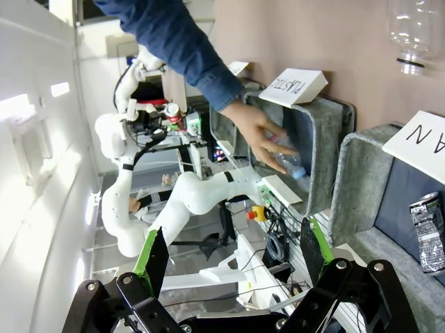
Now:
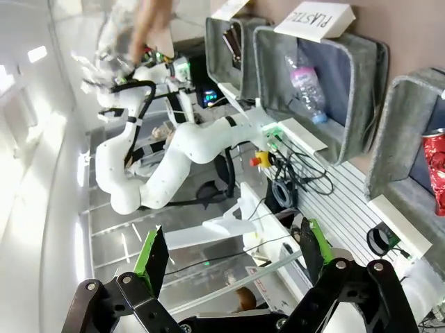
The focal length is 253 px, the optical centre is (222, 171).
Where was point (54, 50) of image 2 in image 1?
[76, 88]
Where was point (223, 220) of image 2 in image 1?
[218, 269]
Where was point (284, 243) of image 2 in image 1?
[273, 294]
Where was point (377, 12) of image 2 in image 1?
[346, 76]
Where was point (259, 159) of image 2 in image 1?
[254, 212]
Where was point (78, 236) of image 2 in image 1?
[80, 271]
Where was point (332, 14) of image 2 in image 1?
[306, 81]
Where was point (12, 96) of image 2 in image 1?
[32, 125]
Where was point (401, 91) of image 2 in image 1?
[356, 148]
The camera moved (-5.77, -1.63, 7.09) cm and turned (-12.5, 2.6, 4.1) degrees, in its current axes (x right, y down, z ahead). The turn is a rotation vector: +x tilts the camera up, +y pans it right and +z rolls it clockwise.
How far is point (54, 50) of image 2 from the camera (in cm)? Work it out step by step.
Match in image 1: (76, 88)
Lens distortion: too large to triangulate
Depth ≈ 392.6 cm
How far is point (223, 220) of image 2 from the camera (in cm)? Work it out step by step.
Match in image 1: (218, 269)
Lens distortion: too large to triangulate
Depth ≈ 122.5 cm
